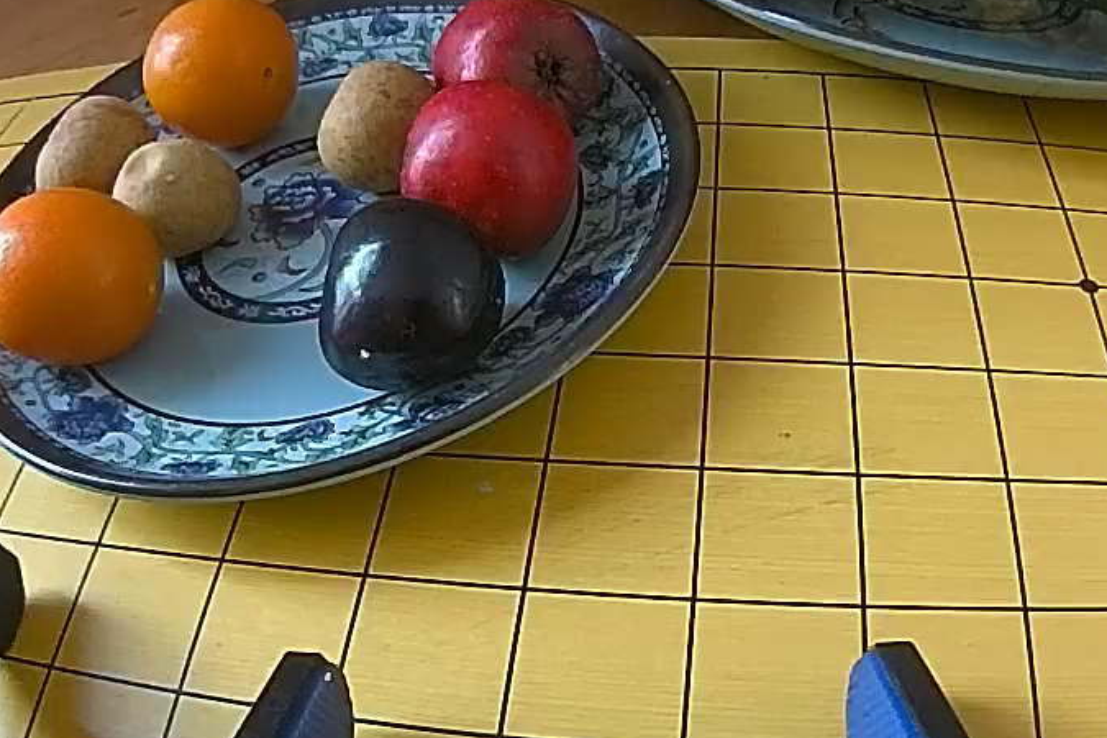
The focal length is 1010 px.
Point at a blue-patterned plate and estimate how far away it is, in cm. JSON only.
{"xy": [209, 440], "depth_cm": 15.1}
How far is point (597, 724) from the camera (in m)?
0.125
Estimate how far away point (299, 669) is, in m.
0.105
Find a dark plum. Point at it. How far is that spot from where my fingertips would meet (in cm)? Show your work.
Where the fingertips would meet: pixel (609, 683), depth: about 12.9 cm
Dark plum: pixel (414, 292), depth: about 14.1 cm
Ahead = object depth - fingertip depth = 14.1 - 12.9 = 1.2 cm
Right of the fingertips: about -2.8 cm
Down from the fingertips: about -5.3 cm
Distance = sqrt(ahead^2 + right^2 + down^2) = sqrt(1.2^2 + (-2.8)^2 + (-5.3)^2) = 6.1 cm
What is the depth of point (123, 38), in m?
0.271
